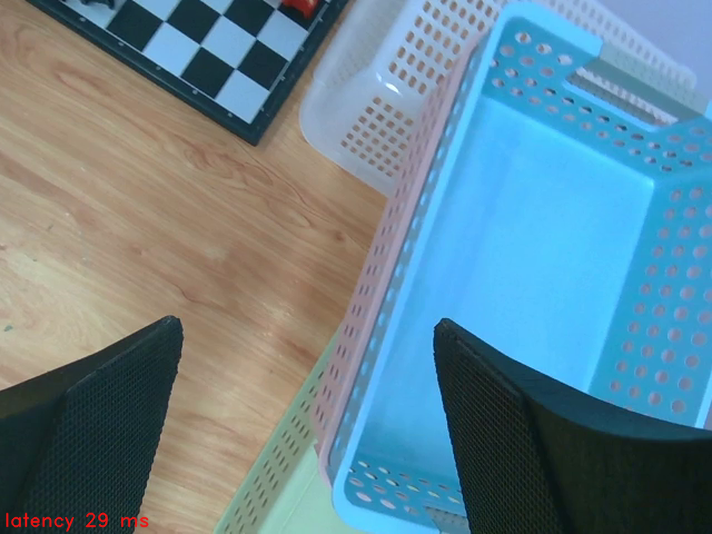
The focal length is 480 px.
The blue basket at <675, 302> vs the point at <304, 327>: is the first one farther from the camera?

no

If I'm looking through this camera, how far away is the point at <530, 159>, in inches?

14.2 inches

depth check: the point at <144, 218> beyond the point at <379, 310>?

yes

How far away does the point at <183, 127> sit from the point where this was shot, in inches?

16.5 inches

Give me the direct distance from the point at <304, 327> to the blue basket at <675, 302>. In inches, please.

11.3 inches

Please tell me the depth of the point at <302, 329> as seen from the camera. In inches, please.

17.4 inches

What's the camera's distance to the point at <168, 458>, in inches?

15.7 inches

